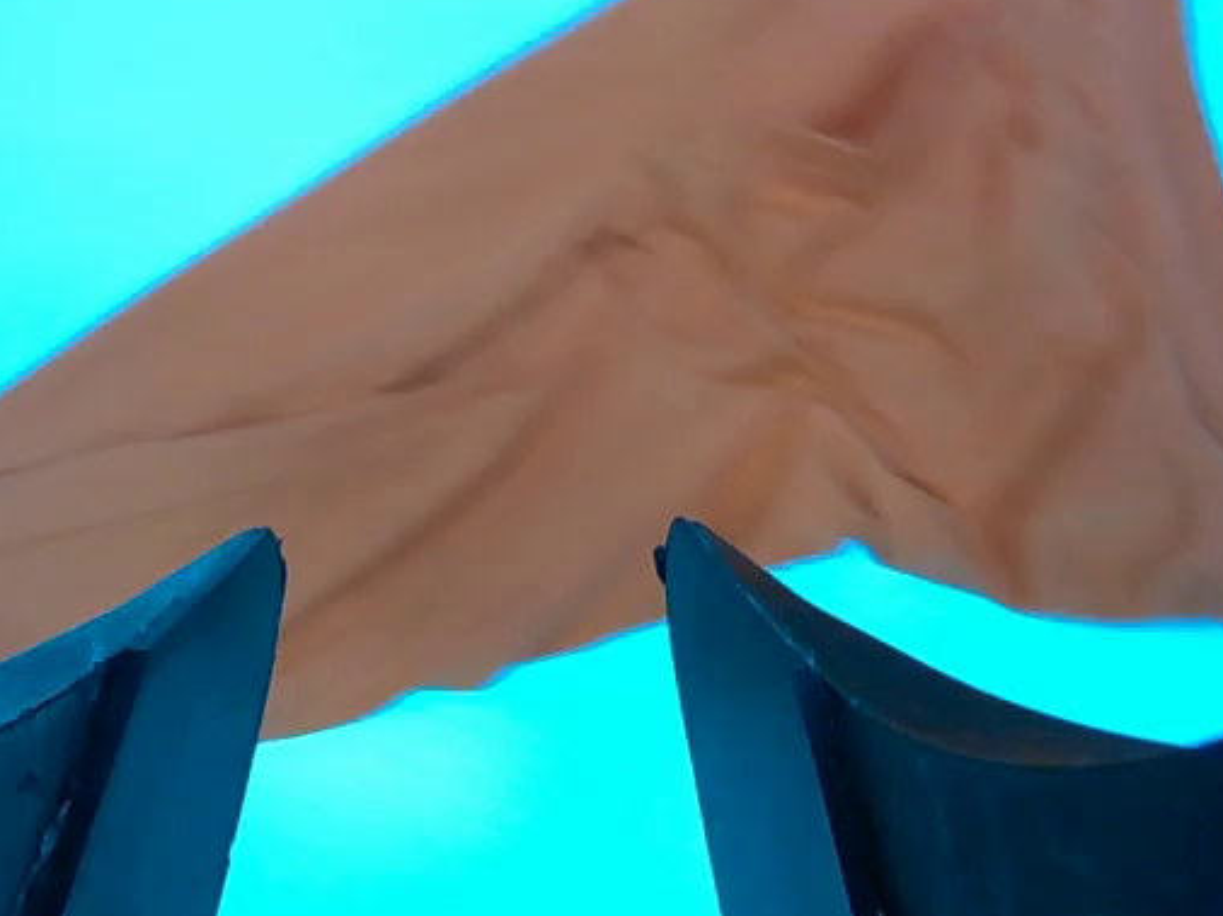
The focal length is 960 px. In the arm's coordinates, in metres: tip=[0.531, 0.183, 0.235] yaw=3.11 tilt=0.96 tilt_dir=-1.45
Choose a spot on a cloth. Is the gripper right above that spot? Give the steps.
Cloth: at (843, 241)
Where the gripper would land: (611, 507)
Gap right in the picture: about 0.081 m
Gap up in the picture: about 0.091 m
Picture right, in the arm's axes = (cos(yaw), sin(yaw)) = (cos(3.11), sin(3.11)) = (-1.000, 0.032)
Picture up, in the arm's axes = (-sin(yaw), cos(yaw)) = (-0.032, -1.000)
Move = gap right * picture right + gap up * picture up = 0.081 * (-1.000, 0.032) + 0.091 * (-0.032, -1.000) = (-0.084, -0.088) m
Target = tip + move = (0.531, 0.183) + (-0.084, -0.088) = (0.447, 0.095) m
Distance to move = sqrt((-0.084)^2 + (-0.088)^2) = 0.122 m
Lined up (within 0.02 m)? 0.122 >= 0.02, so no
